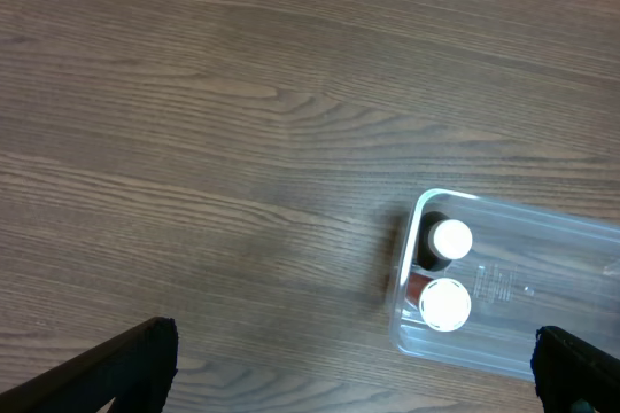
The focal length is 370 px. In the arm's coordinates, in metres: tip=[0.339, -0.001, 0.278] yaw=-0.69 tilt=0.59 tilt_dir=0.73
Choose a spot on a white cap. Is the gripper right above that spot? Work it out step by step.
White cap: pixel (446, 303)
Going straight down, the gripper lands at: (325, 275)
Gap right in the image ≈ 0.075 m
Gap up in the image ≈ -0.011 m
Image right, in the arm's axes = (cos(yaw), sin(yaw)) = (cos(-0.69), sin(-0.69)) = (0.771, -0.637)
Image up, in the arm's axes = (-sin(yaw), cos(yaw)) = (0.637, 0.771)
Move = gap right × image right + gap up × image up = 0.075 × (0.771, -0.637) + (-0.011) × (0.637, 0.771) = (0.051, -0.056) m
New position = tip + move = (0.339, -0.001) + (0.051, -0.056) = (0.390, -0.057) m
Length of the move = √(0.051² + (-0.056)²) = 0.076 m
Lined up (within 0.02 m)? 0.076 ≥ 0.02, so no
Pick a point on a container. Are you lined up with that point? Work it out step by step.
Container: pixel (609, 281)
Going straight down, the gripper lands at: (325, 275)
Gap right in the image ≈ 0.308 m
Gap up in the image ≈ -0.007 m
Image right, in the arm's axes = (cos(yaw), sin(yaw)) = (cos(-0.69), sin(-0.69)) = (0.771, -0.637)
Image up, in the arm's axes = (-sin(yaw), cos(yaw)) = (0.637, 0.771)
Move = gap right × image right + gap up × image up = 0.308 × (0.771, -0.637) + (-0.007) × (0.637, 0.771) = (0.233, -0.202) m
New position = tip + move = (0.339, -0.001) + (0.233, -0.202) = (0.572, -0.203) m
Length of the move = √(0.233² + (-0.202)²) = 0.308 m
Lined up (within 0.02 m)? 0.308 ≥ 0.02, so no
